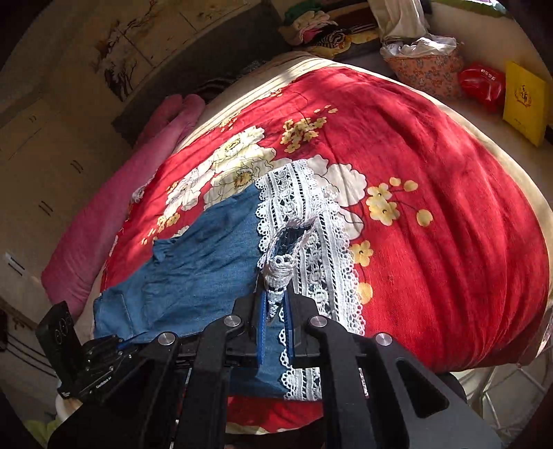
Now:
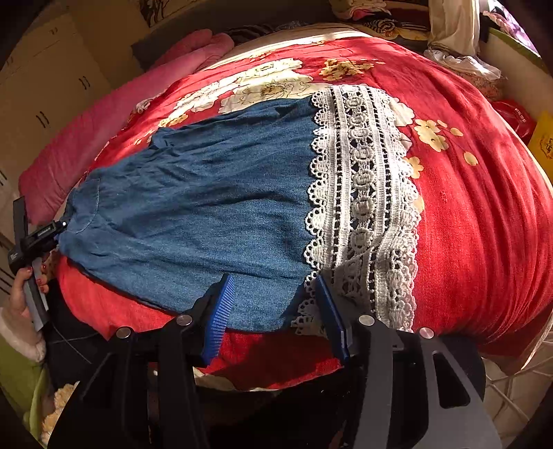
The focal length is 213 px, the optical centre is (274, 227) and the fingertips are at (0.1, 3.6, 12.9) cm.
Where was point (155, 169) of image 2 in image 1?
[163, 278]
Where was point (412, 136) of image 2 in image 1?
[364, 215]
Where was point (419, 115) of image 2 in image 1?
[371, 181]
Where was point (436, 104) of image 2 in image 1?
[390, 150]
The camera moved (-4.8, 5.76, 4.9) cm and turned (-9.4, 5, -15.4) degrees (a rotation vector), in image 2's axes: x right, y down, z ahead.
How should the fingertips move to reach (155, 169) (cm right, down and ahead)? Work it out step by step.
In image 1: (163, 278)
Lens distortion: too large to triangulate
Depth by eye ≈ 20.7 cm
Right of the camera ≈ -13.5 cm
Down from the camera ≈ -6.5 cm
From the fingertips = (right, down, depth) - fingertips = (-13.5, -6.5, 20.7) - (0.1, 3.6, 12.9) = (-13.6, -10.1, 7.8) cm
Between the fingers? no
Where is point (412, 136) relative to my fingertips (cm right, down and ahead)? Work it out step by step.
In image 1: (364, 215)
Lens distortion: too large to triangulate
Depth by eye ≈ 14.3 cm
Right of the camera ≈ 12.0 cm
Down from the camera ≈ -7.8 cm
From the fingertips = (right, down, depth) - fingertips = (12.0, -7.8, 14.3) - (0.1, 3.6, 12.9) = (11.9, -11.4, 1.4) cm
Between the fingers? no
